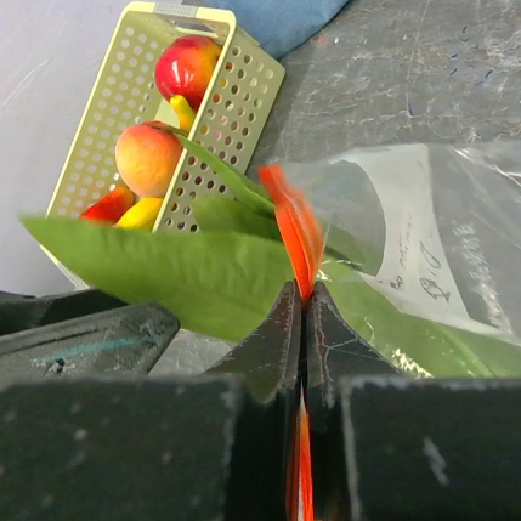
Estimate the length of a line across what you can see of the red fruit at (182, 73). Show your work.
True span ≈ 6.5 cm
Edges: (174, 95), (198, 35)
Span in the image = √((198 - 174)² + (95 - 35)²) = 65 px
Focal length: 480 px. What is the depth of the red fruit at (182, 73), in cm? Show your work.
Depth = focal length · true span / span in the image = 480 · 6.5 / 65 = 48.0 cm
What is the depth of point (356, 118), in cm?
41.3
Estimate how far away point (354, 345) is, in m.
0.10
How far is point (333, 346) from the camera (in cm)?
9.4
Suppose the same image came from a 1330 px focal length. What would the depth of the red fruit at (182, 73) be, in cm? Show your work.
Depth = focal length · true span / span in the image = 1330 · 6.5 / 65 = 133.0 cm
